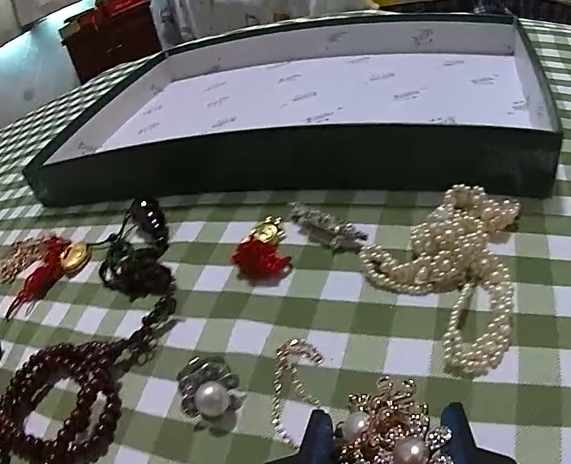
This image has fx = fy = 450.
The camera depth at pixel <82, 268> is 22.8 cm.
Of the two, pixel <569, 299> and pixel <434, 149>, the farther is pixel <434, 149>.
Pixel <448, 278> appears at a camera distance of 15.2 cm.
